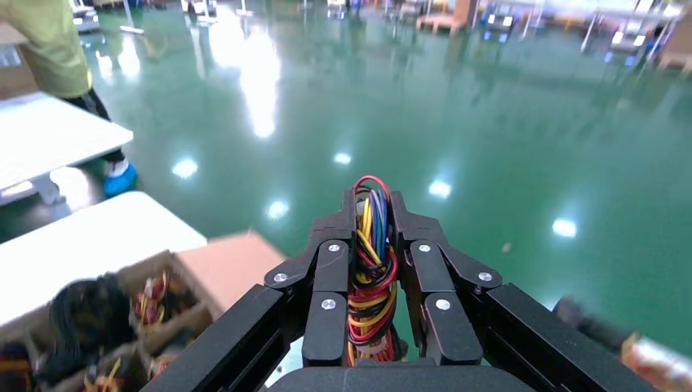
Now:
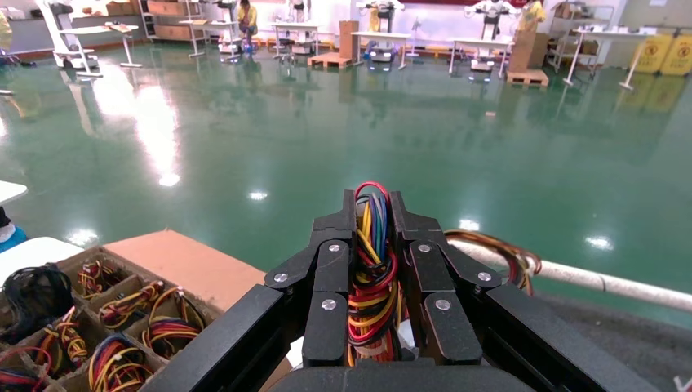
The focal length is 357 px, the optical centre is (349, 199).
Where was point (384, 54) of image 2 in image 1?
[505, 20]
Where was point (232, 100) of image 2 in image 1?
[333, 57]
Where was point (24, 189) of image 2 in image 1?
[131, 135]
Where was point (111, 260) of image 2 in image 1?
[180, 275]
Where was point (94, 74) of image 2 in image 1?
[211, 20]
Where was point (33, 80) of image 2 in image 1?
[162, 22]
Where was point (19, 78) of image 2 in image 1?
[152, 19]
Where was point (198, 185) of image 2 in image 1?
[289, 146]
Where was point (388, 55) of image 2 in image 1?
[508, 23]
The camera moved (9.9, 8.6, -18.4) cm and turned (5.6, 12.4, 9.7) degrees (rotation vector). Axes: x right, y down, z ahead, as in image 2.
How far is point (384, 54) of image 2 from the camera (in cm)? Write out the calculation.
Same point in image 1: (505, 20)
Lens distortion: small
With the camera's turn undone = (505, 20) rotated by (-5.6, -12.4, -9.7) degrees = (390, 55)
Shift in x = 390 − 384 = 6 px, too small to triangulate
Depth ≈ 687.7 cm
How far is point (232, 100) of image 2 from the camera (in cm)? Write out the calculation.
Same point in image 1: (333, 57)
Lens distortion: small
With the camera's turn undone = (333, 57) rotated by (-5.6, -12.4, -9.7) degrees = (234, 102)
Shift in x = 234 − 232 = 2 px, too small to triangulate
Depth ≈ 451.3 cm
